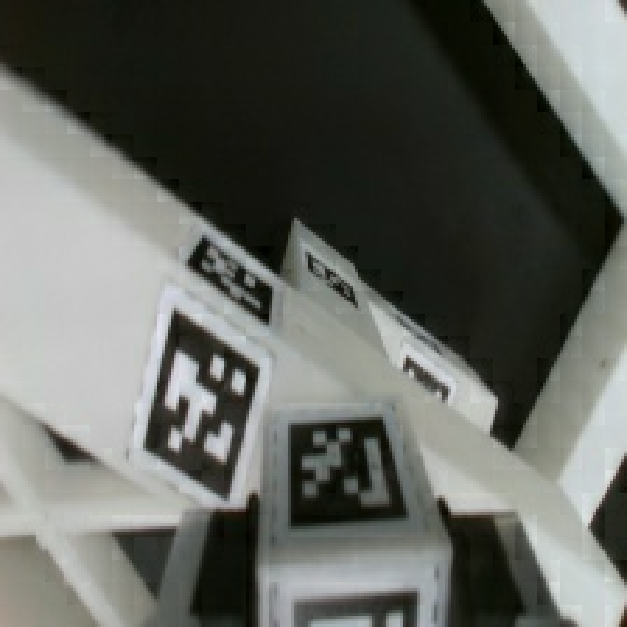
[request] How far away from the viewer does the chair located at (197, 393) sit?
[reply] It's roughly 96 millimetres from the lens.
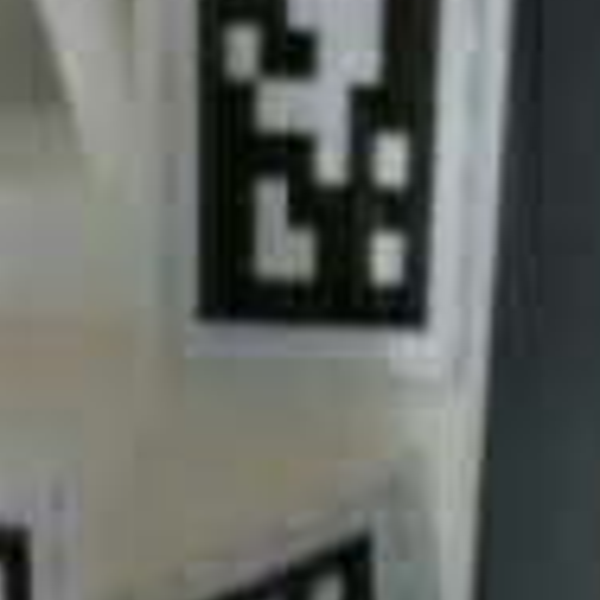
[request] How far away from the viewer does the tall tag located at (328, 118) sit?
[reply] It's roughly 82 millimetres from the lens.
